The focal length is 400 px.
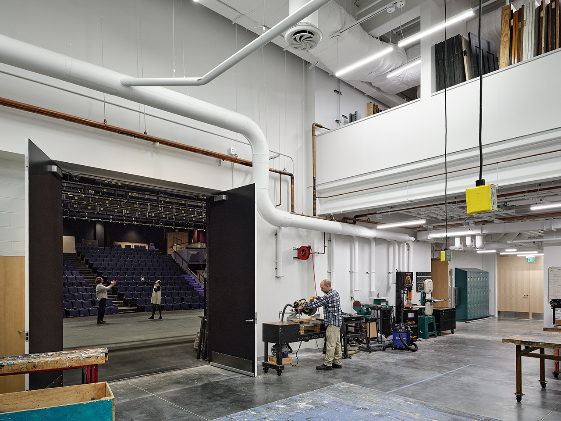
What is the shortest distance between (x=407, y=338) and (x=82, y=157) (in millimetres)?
7414

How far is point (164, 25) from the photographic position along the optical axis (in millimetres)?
6676

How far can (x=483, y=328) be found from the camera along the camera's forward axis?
13.5 m

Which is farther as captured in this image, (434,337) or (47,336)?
(434,337)

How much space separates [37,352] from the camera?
4.44 m

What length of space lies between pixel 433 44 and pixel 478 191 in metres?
4.70

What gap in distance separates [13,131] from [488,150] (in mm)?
6626

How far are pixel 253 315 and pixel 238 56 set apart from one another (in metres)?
3.81

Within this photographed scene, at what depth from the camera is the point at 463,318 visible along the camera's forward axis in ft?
51.3

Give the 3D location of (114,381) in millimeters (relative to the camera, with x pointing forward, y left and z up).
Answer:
(6023, 2495, -2568)

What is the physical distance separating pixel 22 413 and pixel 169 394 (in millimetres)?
3283

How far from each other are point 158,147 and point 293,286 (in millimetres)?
3963

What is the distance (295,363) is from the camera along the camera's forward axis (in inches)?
289

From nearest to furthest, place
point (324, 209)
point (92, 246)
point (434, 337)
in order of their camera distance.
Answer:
point (324, 209), point (434, 337), point (92, 246)

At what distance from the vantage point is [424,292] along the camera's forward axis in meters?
12.1

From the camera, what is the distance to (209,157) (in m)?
7.14

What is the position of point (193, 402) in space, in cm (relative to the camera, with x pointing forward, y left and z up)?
(510, 110, -244)

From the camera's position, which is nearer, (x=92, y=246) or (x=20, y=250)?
(x=20, y=250)

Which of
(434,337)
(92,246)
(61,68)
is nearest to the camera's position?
(61,68)

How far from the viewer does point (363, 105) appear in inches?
408

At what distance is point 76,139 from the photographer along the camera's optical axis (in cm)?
559

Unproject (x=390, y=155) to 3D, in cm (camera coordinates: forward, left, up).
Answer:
(743, -204, 102)

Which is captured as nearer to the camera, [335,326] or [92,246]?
[335,326]
